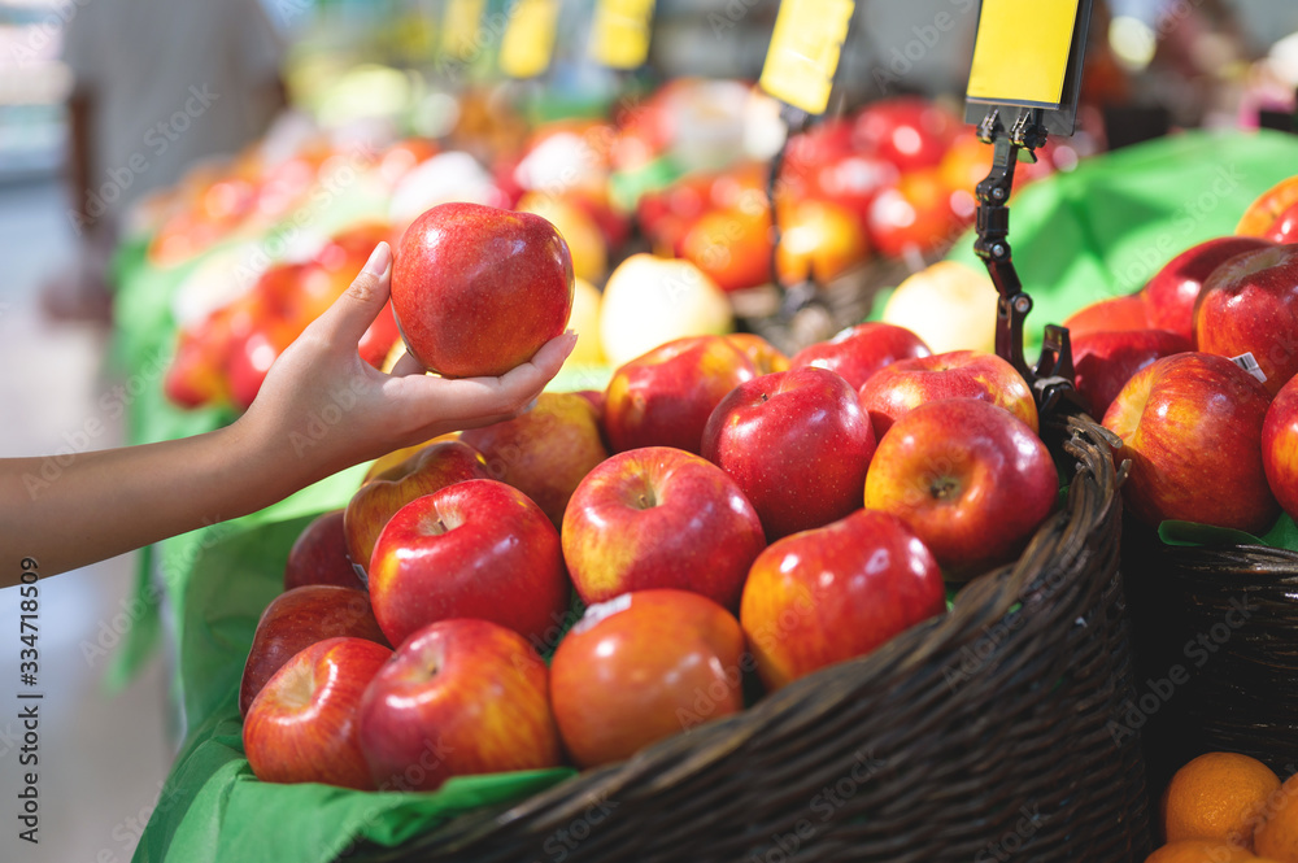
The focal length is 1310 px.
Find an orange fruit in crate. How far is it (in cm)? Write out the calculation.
Position in the image: (1218, 798)
Edges: (1163, 819), (1277, 776)
Size in the image = √((1277 − 1163)² + (819 − 776)²) = 122 px
Real size ≈ 6.5 cm
Depth = focal length × real size / size in the image = 1310 × 6.5 / 122 = 69.8 cm
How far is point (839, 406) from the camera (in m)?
0.725
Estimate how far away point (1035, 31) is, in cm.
77.4
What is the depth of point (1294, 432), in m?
0.685
